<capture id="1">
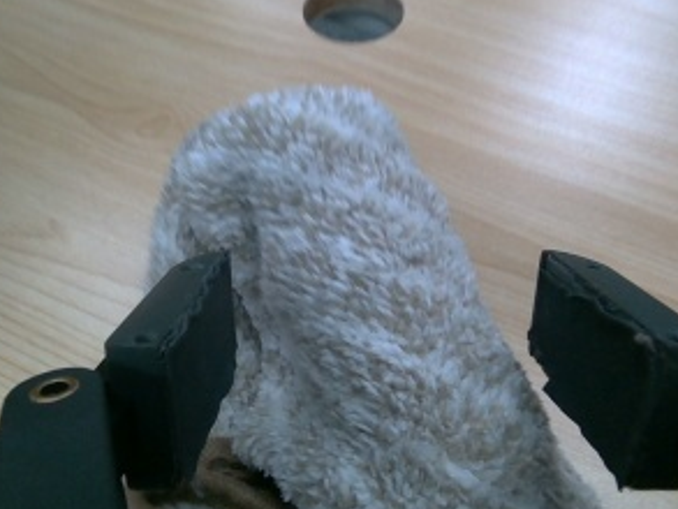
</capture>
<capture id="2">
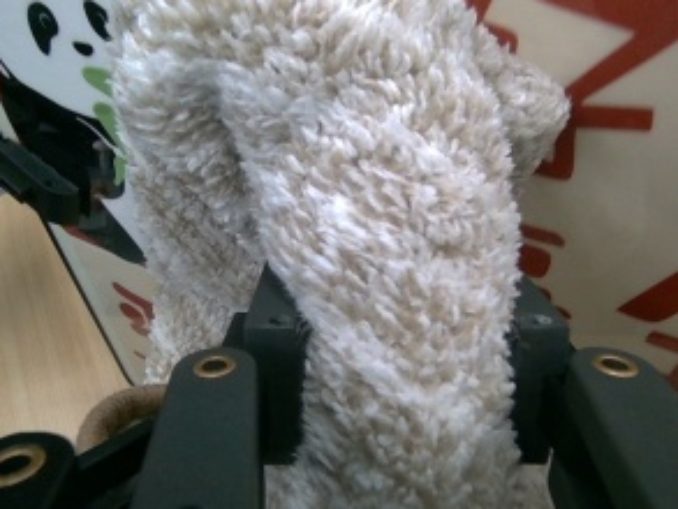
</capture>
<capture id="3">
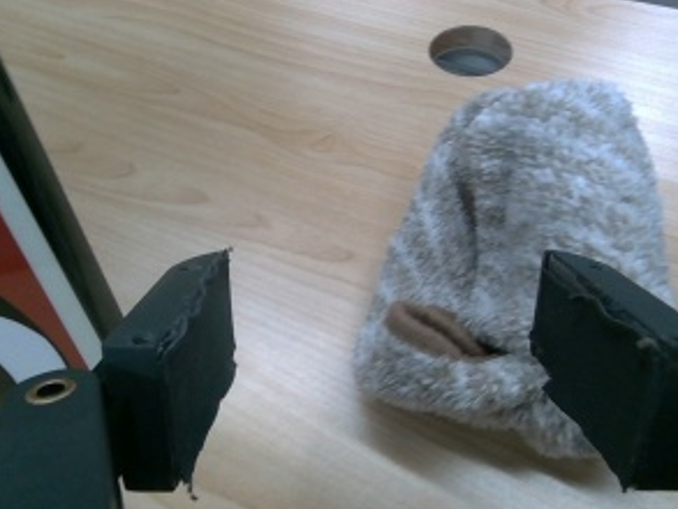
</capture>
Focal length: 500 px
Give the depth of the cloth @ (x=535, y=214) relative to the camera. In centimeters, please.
approximately 15.5 centimeters
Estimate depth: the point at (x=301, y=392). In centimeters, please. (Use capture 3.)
approximately 19.8 centimeters
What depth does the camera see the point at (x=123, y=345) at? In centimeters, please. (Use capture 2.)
approximately 30.5 centimeters
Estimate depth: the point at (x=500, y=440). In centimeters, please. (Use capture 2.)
approximately 7.7 centimeters
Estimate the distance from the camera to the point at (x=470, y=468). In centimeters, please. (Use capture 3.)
approximately 17.7 centimeters
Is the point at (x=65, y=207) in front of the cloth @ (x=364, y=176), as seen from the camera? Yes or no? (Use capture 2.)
no
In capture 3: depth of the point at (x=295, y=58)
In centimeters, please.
approximately 31.3 centimeters
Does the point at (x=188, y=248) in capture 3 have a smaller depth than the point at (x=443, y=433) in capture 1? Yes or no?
no
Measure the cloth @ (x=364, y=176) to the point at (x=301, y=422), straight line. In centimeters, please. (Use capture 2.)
approximately 4.0 centimeters
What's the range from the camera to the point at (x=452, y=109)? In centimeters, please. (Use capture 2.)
approximately 7.6 centimeters
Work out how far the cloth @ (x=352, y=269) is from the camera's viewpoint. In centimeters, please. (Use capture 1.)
approximately 8.5 centimeters
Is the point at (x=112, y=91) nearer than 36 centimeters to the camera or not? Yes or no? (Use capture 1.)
yes
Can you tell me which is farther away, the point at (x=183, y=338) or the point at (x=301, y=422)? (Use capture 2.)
the point at (x=183, y=338)
